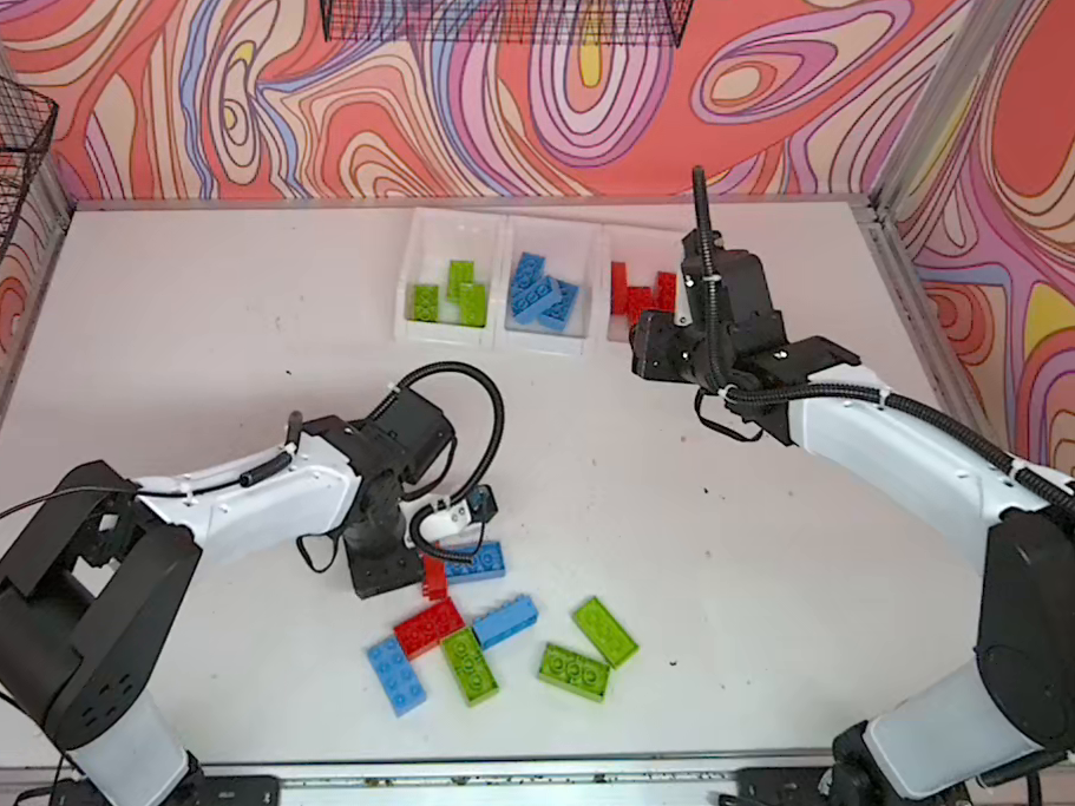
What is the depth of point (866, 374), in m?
0.629
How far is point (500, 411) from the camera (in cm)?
80.3
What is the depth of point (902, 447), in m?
0.550
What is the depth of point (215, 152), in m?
1.216
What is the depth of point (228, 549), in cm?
53.8
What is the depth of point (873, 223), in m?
1.267
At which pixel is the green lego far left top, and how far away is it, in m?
(465, 290), 1.118 m
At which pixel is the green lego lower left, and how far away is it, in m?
(472, 300), 1.112 m
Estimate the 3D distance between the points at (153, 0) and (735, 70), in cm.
74.1
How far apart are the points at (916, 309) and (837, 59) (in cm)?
35.0
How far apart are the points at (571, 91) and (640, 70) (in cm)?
9.2
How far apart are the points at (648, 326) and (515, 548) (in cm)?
28.5
